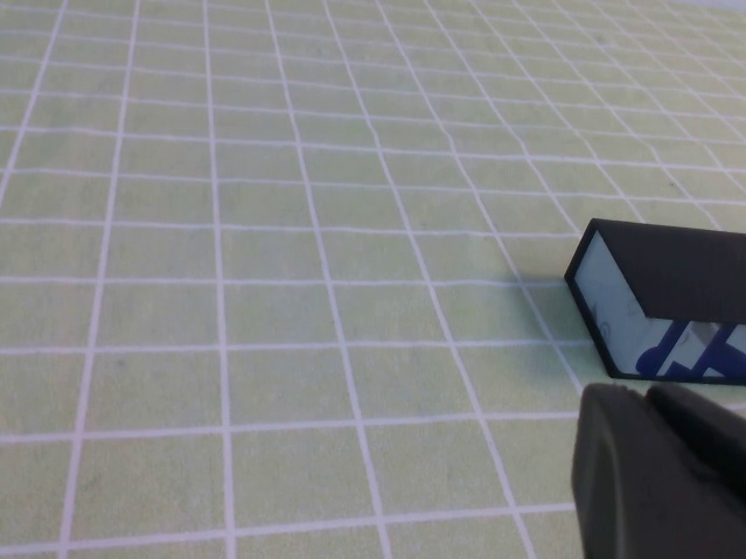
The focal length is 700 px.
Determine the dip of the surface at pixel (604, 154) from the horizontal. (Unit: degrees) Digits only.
0
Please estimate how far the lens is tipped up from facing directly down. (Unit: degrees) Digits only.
51
